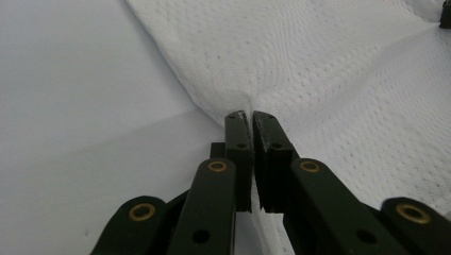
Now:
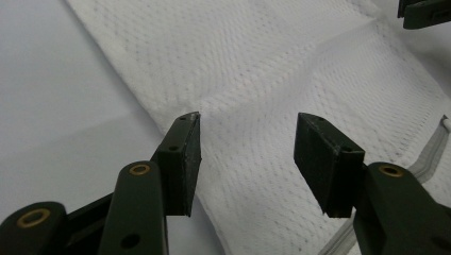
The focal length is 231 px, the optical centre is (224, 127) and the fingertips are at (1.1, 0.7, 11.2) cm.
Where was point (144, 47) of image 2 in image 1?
[198, 35]
